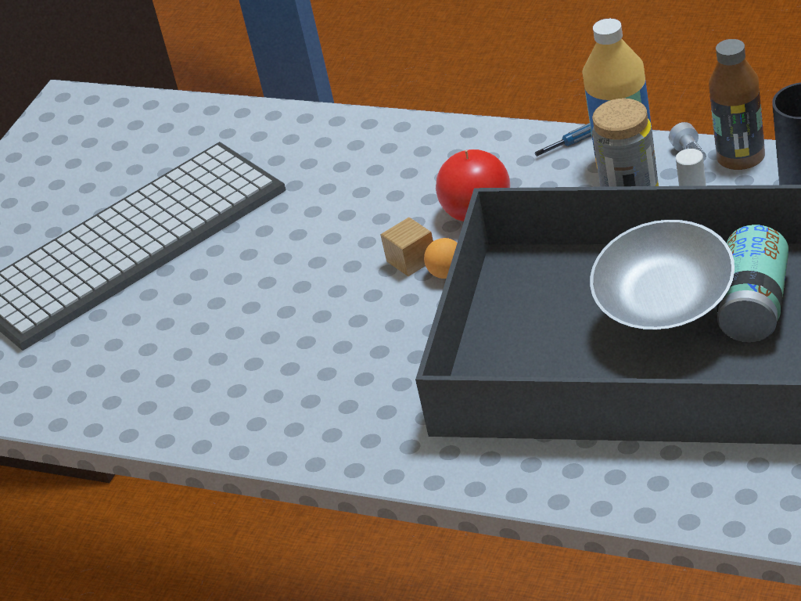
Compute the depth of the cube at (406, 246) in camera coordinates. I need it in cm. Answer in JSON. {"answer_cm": 235}
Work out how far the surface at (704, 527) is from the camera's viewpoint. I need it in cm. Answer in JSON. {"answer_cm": 202}
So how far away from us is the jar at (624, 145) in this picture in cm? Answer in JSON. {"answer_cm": 231}
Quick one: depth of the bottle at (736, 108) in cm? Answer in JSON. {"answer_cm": 237}
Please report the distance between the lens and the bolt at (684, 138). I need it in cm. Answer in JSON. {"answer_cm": 244}
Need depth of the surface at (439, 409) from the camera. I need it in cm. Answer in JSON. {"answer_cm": 215}
